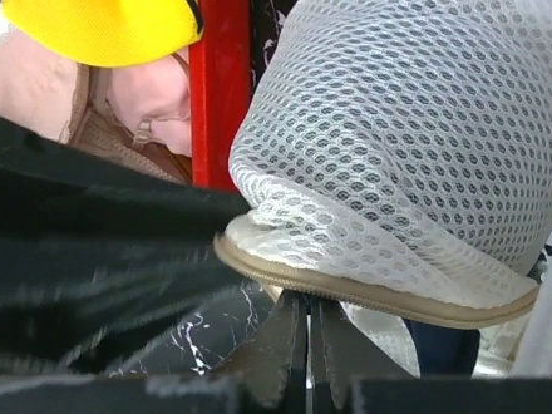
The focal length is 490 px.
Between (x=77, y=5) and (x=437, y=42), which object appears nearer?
(x=437, y=42)

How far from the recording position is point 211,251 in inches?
6.33

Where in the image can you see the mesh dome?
[434, 95]

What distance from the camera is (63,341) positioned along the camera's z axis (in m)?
0.156

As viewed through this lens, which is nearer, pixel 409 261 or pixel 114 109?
pixel 409 261

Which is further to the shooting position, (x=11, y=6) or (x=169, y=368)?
(x=169, y=368)

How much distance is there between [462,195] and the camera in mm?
128

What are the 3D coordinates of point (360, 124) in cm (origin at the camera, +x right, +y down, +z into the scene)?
(2.2, -2.2, 12.9)

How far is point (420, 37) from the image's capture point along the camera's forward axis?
0.459ft

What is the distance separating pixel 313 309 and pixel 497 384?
0.084m

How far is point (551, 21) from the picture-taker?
0.143 metres

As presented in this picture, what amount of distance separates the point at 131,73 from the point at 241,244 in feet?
0.908

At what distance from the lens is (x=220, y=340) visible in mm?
445

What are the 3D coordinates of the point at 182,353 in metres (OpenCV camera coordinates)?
(-0.089, 0.140, 0.474)

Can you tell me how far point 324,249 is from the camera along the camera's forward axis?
11.8cm

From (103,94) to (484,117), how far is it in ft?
1.064

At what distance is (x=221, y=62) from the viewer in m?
0.338

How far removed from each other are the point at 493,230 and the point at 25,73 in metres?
0.388
